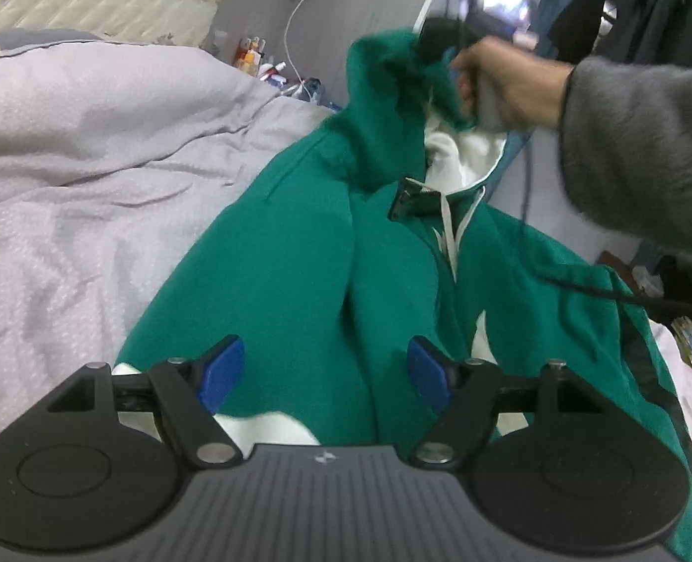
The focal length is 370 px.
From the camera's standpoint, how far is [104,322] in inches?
6.79

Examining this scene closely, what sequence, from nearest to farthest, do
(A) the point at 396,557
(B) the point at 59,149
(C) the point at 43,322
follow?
(A) the point at 396,557 < (C) the point at 43,322 < (B) the point at 59,149

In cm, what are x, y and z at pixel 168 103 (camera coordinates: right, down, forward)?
(-18.5, -18.5, 32.6)

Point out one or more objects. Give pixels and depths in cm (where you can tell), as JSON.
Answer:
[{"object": "grey-lilac duvet", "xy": [54, 168], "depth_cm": 22.8}, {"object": "green hoodie", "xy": [288, 262]}]

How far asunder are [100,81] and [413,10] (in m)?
1.100

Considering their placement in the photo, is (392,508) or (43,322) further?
(43,322)

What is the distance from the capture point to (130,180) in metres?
0.289

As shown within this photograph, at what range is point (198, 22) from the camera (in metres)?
0.701

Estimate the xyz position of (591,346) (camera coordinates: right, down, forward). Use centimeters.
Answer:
(24.0, 6.8, 30.3)

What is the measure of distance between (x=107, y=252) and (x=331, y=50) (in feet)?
3.826

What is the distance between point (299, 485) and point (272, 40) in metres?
1.341

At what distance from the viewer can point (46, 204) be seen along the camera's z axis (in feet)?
0.667

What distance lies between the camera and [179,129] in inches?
14.02

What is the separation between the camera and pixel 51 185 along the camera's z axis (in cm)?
23.2

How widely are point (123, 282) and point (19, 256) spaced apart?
0.077 meters

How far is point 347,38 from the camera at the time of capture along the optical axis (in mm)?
1063

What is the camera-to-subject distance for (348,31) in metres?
1.049

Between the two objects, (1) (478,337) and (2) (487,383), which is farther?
(1) (478,337)
